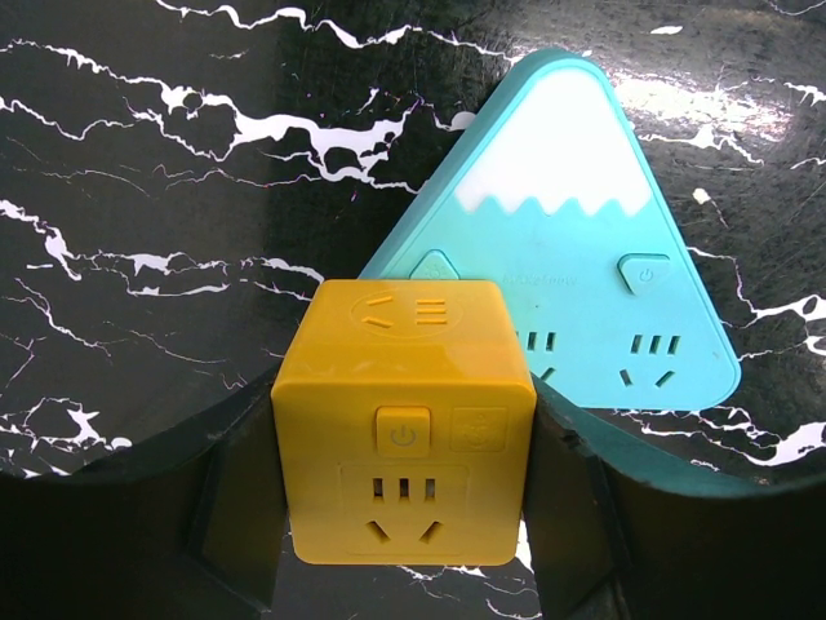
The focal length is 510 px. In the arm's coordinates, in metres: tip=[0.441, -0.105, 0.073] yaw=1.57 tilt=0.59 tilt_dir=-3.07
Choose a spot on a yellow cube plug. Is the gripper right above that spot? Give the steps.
Yellow cube plug: pixel (405, 397)
Going straight down, the gripper lands at: (408, 380)
Offset right in the image ≈ 0.002 m
Offset up in the image ≈ 0.012 m (as if seen from straight overhead; perspective puts the point's pixel below the landing spot)
Image right, in the arm's axes = (cos(yaw), sin(yaw)) = (cos(1.57), sin(1.57)) = (0.001, 1.000)
Image up, in the arm's axes = (-sin(yaw), cos(yaw)) = (-1.000, 0.001)
Move = offset right × image right + offset up × image up = 0.002 × (0.001, 1.000) + 0.012 × (-1.000, 0.001) = (-0.012, 0.002) m
Target = tip + move = (0.441, -0.105) + (-0.012, 0.002) = (0.429, -0.103) m
Length of the move = √((-0.012)² + 0.002²) = 0.012 m
Lined up (within 0.02 m)? 0.012 < 0.02, so yes
